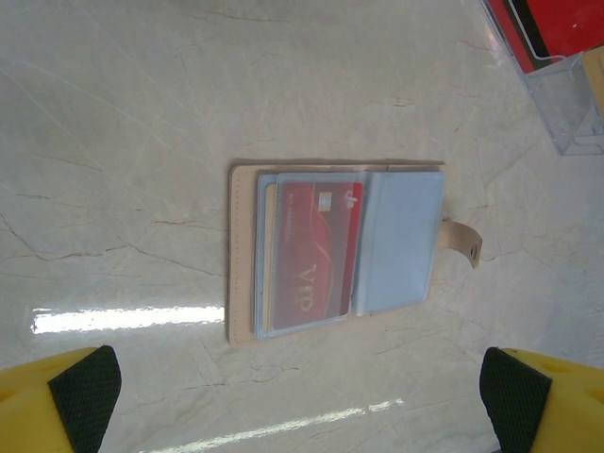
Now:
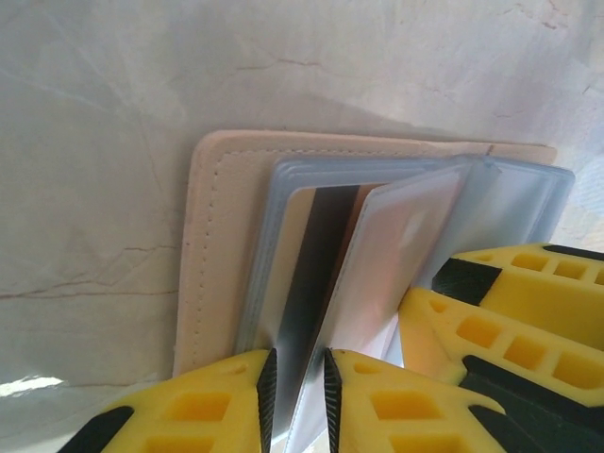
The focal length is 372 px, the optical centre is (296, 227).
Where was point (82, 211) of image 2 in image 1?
[198, 194]
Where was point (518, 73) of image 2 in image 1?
[389, 129]
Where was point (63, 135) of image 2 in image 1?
[194, 170]
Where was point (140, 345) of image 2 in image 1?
[216, 254]
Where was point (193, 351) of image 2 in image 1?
[237, 257]
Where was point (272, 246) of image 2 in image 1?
[264, 209]
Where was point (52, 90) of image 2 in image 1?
[191, 157]
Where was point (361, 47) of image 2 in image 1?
[291, 131]
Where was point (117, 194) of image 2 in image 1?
[208, 189]
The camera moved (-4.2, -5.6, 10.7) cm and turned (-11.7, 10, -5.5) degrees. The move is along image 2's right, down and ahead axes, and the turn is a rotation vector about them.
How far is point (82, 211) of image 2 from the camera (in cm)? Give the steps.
In image 1: (198, 194)
Lens distortion: small
With the camera's turn undone = (198, 194) rotated by (11.7, -10, 5.5) degrees = (126, 96)
Disparity in y = 96 - 211 = -115 px
Pixels from centre = 96 - 227 = -131 px
Depth = (focal length * move down - pixels from centre * move ahead) / disparity = (372 * (-5.6) - (-131) * 10.7) / (-115) = (-2083.2 - (-1401.7)) / (-115) = -681.5 / (-115) = 5.9 cm
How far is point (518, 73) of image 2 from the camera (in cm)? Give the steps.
In image 1: (389, 129)
Lens distortion: small
With the camera's turn undone = (389, 129) rotated by (11.7, -10, 5.5) degrees = (340, 53)
Disparity in x = 340 - 518 = -178 px
Pixels from centre = 340 - 296 = 44 px
Depth = (focal length * move right - pixels from centre * move ahead) / disparity = (372 * (-4.2) - 44 * 10.7) / (-178) = (-1562.4 - 470.8) / (-178) = -2033.2 / (-178) = 11.4 cm
